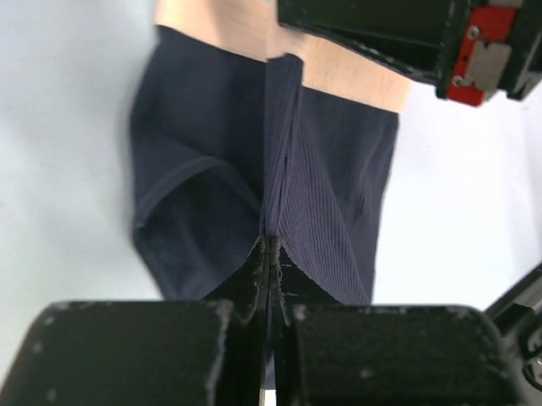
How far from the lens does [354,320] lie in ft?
0.10

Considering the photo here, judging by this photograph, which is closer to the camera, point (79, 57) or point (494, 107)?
point (79, 57)

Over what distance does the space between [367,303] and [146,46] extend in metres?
0.22

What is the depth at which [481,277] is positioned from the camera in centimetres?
30.8

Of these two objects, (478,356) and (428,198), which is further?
(428,198)

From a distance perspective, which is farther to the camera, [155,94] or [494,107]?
[494,107]

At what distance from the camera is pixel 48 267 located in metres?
0.16

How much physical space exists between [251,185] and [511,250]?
292 mm

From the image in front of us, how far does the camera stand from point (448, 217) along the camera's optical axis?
28.2 centimetres

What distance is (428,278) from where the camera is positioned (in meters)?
0.28

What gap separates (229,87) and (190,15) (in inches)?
1.66

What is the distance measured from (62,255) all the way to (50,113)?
0.07 meters

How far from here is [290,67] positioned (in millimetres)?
168

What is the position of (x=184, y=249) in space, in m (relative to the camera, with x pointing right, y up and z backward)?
(-0.050, -0.027, -0.187)

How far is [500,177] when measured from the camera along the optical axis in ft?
1.00

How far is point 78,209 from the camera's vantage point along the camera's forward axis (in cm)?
16.6

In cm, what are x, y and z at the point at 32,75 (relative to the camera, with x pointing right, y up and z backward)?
(-11.3, 6.0, -15.3)
